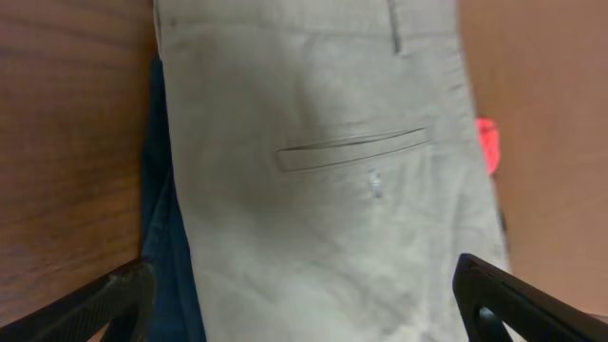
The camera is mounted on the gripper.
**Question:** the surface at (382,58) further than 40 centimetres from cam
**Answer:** No.

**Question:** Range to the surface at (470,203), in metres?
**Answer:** 0.233 metres.

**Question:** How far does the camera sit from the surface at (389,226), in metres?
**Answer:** 0.193 metres.

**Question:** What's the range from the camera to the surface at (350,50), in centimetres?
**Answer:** 19.6 centimetres.

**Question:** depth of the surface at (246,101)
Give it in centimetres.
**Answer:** 15.3 centimetres.

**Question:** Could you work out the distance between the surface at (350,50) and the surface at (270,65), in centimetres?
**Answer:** 6.1 centimetres.

